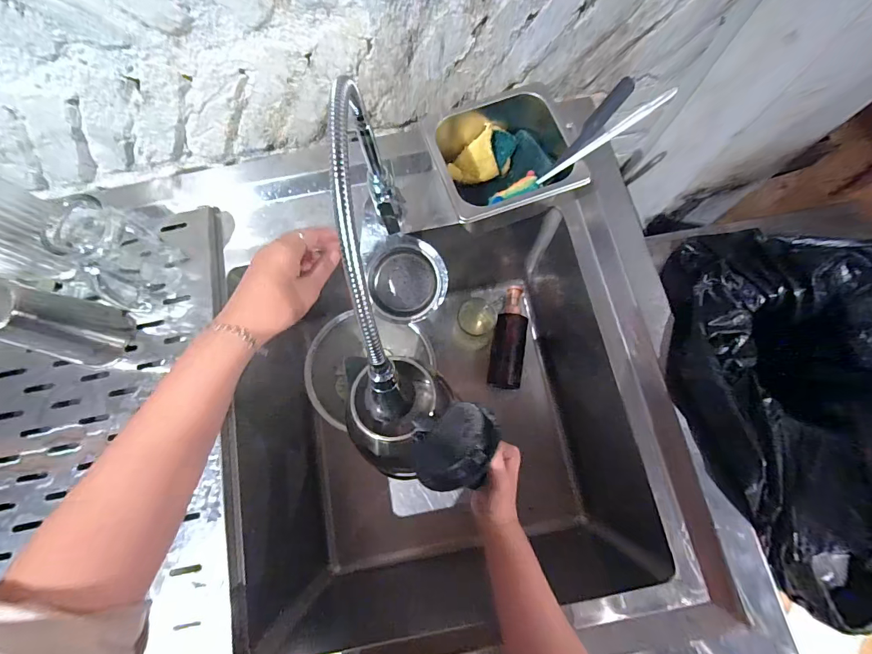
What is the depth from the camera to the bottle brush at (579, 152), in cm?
47.9
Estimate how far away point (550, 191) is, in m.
0.49
